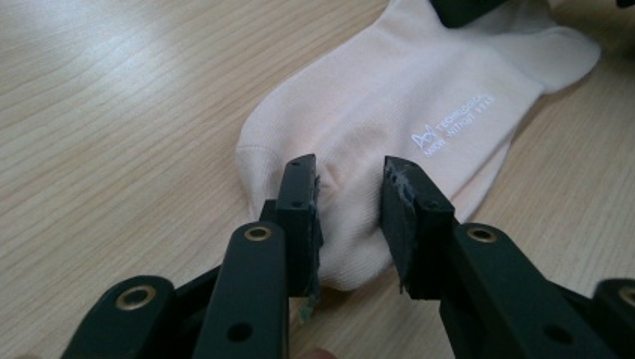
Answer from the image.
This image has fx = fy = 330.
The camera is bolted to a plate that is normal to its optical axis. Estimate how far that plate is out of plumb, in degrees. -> 59°
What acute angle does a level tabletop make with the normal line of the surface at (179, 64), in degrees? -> 90°
